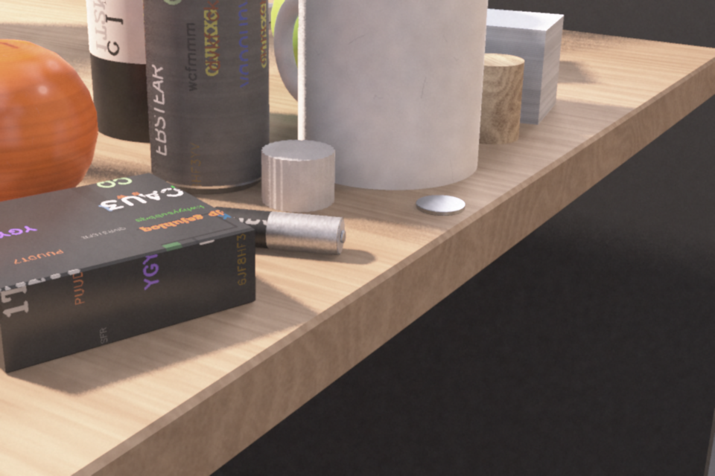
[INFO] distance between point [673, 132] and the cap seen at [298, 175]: 58.8 centimeters
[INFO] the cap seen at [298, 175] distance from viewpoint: 44.9 centimeters
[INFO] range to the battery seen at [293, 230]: 40.7 centimeters
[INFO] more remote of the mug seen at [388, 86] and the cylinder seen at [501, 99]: the cylinder
